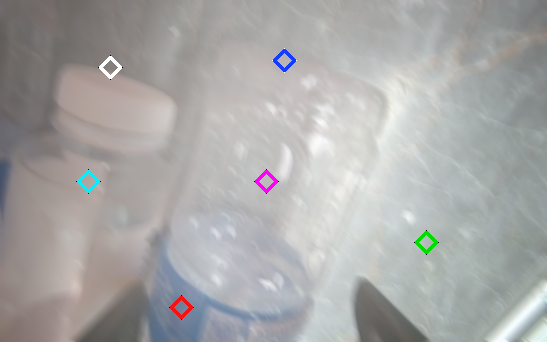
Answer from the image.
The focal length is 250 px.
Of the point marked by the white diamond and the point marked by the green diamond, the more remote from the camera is the point marked by the green diamond.
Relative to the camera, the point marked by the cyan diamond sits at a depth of 7.6 centimetres.
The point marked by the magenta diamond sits 13.4 centimetres from the camera.
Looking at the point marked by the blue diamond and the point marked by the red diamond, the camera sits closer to the point marked by the red diamond.
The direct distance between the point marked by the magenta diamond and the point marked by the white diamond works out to 9.4 centimetres.
